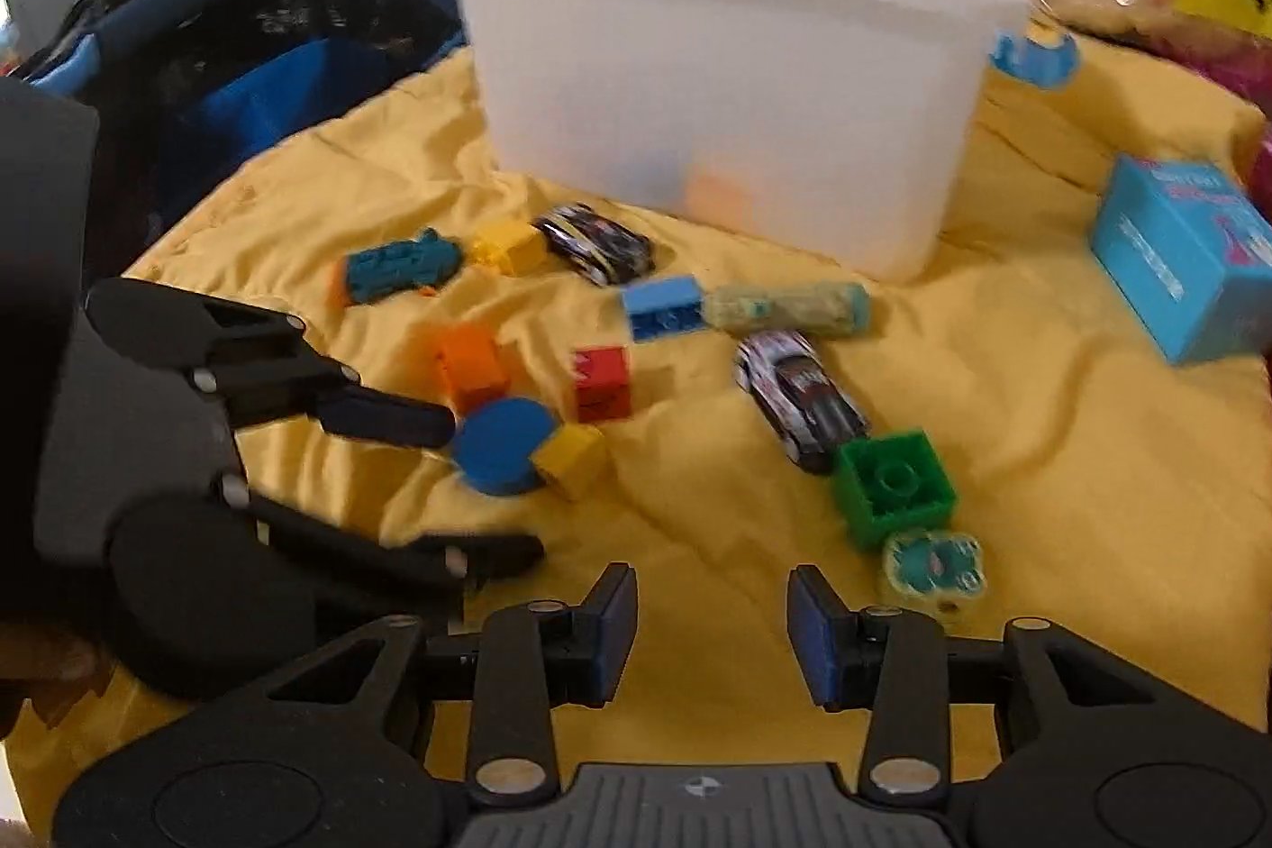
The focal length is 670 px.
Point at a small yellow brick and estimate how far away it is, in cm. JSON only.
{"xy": [573, 457], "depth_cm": 21.4}
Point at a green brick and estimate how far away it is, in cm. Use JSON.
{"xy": [888, 482], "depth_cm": 21.3}
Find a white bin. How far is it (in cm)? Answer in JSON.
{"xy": [763, 71], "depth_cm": 24.0}
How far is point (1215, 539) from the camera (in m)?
0.20
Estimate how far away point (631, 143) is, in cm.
29.6
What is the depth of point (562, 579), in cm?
20.2
